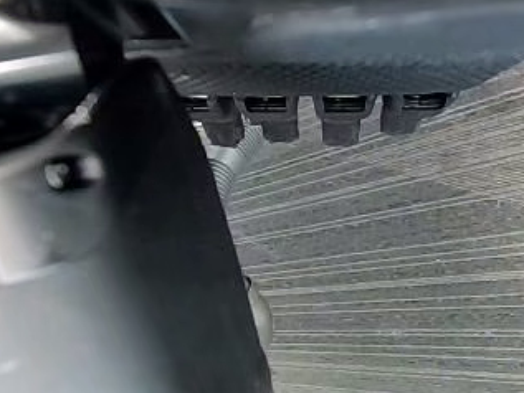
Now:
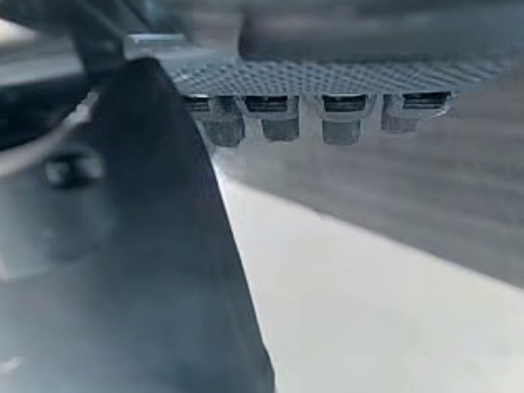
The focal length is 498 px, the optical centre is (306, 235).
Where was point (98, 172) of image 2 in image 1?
on the gripper
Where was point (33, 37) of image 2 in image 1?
moved
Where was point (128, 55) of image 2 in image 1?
on the gripper
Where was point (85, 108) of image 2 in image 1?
on the gripper
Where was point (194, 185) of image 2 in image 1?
on the gripper
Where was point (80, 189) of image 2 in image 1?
on the gripper
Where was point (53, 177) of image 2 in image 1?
on the gripper
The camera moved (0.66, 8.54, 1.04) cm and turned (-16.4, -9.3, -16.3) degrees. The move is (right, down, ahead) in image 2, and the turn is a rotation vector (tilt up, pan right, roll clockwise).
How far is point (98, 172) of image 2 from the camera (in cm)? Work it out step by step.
Same point in image 1: it moves with the camera, so can't triangulate
Depth ≈ 5.4 cm
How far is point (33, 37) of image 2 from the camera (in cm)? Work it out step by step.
Same point in image 1: it moved, so can't triangulate
Depth ≈ 5.8 cm
